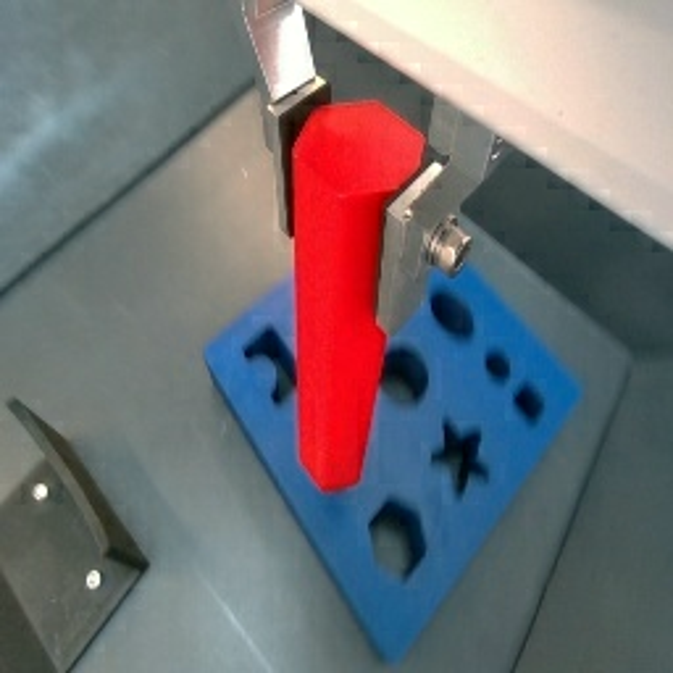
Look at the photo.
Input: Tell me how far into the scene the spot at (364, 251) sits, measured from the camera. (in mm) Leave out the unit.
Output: 123
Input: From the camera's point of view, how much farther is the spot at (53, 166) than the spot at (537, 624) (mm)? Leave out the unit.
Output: 115
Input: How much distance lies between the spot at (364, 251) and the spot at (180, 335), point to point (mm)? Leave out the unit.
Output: 324
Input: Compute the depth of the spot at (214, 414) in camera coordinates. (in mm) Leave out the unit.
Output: 377
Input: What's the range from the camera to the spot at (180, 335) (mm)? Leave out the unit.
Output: 406
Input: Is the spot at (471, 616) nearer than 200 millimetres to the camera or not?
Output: Nope.
